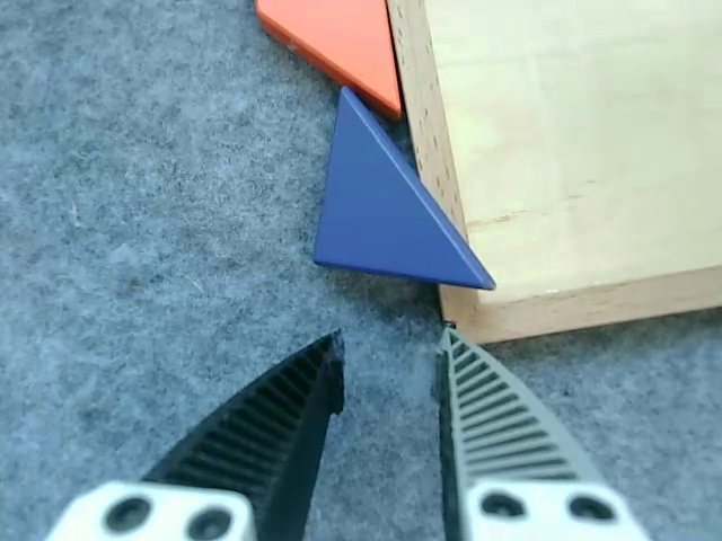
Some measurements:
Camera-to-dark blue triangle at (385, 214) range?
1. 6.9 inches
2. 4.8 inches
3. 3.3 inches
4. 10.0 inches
2

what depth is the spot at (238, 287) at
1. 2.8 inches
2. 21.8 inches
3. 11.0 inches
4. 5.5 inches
4

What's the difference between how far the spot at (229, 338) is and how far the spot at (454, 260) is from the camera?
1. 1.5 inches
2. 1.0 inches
2

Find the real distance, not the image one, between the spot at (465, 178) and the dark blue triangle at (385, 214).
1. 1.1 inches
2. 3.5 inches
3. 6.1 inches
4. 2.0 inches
1

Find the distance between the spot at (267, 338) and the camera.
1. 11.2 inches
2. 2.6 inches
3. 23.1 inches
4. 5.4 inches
4

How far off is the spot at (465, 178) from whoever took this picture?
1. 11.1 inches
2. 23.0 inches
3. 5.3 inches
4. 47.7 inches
3

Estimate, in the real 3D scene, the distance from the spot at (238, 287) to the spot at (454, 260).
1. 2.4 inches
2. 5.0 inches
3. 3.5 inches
1

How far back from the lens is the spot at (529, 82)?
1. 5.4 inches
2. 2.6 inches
1

